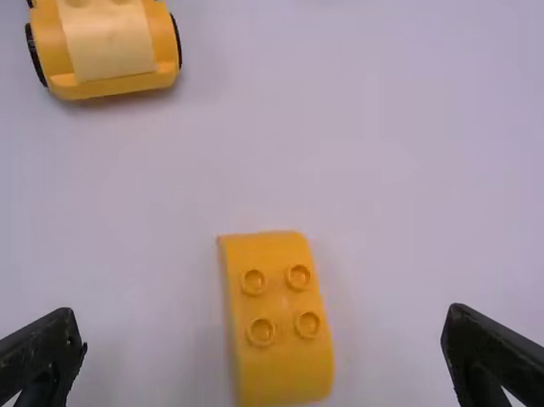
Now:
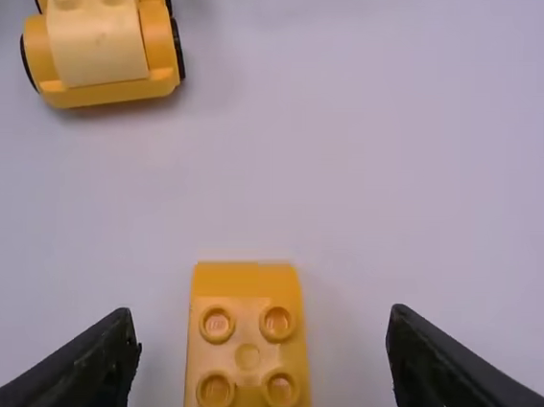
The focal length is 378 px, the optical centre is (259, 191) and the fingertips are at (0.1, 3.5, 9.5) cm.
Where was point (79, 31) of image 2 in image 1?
[93, 29]
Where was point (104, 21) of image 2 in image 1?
[115, 20]
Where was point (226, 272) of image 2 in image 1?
[252, 242]
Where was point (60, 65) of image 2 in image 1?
[77, 62]
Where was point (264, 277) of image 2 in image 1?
[283, 243]
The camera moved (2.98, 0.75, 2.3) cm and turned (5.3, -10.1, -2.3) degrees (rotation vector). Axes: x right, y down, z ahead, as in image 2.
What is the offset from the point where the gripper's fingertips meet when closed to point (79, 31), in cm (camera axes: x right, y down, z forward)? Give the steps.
Same point in image 1: (93, 29)
Lens distortion: small
Without the rotation = (93, 29) rotated by (-5.3, 10.1, 2.3) degrees = (177, 72)
Shift in x = 177 − 79 = 98 px
Pixels from centre = 177 − 259 = -82 px
Depth = (focal length × move right − pixels from centre × move ahead) / shift = (378 × 2.98 − (-82) × 2.3) / 98 = (1126.44 − (-188.6)) / 98 = 1315.04 / 98 = 13.4 cm
Right of the camera = (x − centre x) × depth / focal length = (79 − 259) × 13.4 / 378 = -6.4 cm
Down from the camera = (y − centre y) × depth / focal length = (31 − 191) × 13.4 / 378 = -5.7 cm
From the fingertips = (right, down, depth) − fingertips = (-6.4, -5.7, 13.4) − (0.1, 3.5, 9.5) = (-6.5, -9.2, 3.9) cm
Would closing now pinch that exact spot? no
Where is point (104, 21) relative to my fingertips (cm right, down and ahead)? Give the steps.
Same point in image 1: (115, 20)
Lens distortion: small
Without the rotation = (115, 20) rotated by (-5.3, 10.1, 2.3) degrees = (197, 64)
Shift in x = 197 − 104 = 93 px
Pixels from centre = 197 − 259 = -62 px
Depth = (focal length × move right − pixels from centre × move ahead) / shift = (378 × 2.98 − (-62) × 2.3) / 93 = (1126.44 − (-142.6)) / 93 = 1269.04 / 93 = 13.6 cm
Right of the camera = (x − centre x) × depth / focal length = (104 − 259) × 13.6 / 378 = -5.6 cm
Down from the camera = (y − centre y) × depth / focal length = (21 − 191) × 13.6 / 378 = -6.1 cm
From the fingertips = (right, down, depth) − fingertips = (-5.6, -6.1, 13.6) − (0.1, 3.5, 9.5) = (-5.7, -9.6, 4.1) cm
Would closing now pinch that exact spot? no
